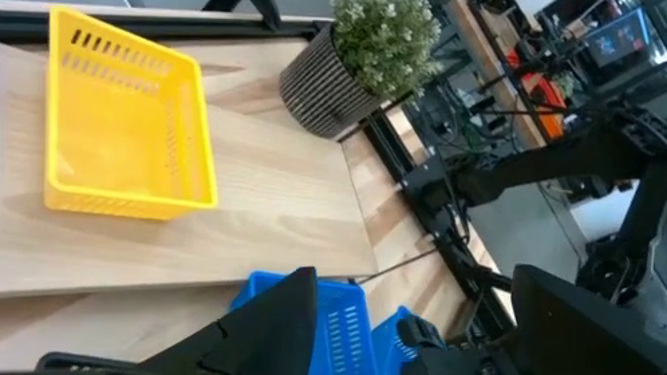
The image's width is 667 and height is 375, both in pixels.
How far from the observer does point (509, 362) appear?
0.33m

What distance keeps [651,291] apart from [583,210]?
432.1 centimetres

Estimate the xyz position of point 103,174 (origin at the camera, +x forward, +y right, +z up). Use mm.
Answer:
(363, -181, 10)

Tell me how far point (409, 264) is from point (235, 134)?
1.185 feet

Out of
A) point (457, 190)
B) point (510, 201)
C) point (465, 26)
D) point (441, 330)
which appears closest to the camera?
point (441, 330)

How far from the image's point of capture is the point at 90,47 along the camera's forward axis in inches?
14.92

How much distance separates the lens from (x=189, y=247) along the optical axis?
1.285 feet

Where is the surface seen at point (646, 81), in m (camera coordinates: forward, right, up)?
(3.085, 2.356, 0.809)

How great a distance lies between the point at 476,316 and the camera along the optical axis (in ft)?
2.48

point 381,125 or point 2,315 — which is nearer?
point 2,315

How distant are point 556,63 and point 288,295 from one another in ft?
7.20

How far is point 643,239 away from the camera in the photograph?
33.6cm

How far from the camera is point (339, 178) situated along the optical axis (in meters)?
0.59

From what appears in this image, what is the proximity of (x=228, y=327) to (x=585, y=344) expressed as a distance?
0.06 metres

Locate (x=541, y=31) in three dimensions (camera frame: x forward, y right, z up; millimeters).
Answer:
(2175, 1072, 804)

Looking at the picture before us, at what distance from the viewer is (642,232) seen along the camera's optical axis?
34.3 centimetres

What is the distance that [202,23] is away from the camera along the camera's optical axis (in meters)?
0.58

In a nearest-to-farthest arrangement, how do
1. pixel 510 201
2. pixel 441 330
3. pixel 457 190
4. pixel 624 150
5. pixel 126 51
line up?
pixel 126 51 → pixel 624 150 → pixel 441 330 → pixel 457 190 → pixel 510 201

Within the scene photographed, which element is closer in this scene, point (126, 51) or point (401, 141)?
point (126, 51)

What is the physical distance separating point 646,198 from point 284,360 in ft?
1.38

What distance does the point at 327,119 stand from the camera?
63.8 cm

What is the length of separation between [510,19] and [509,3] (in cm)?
10.2

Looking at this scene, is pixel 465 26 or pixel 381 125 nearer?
pixel 381 125
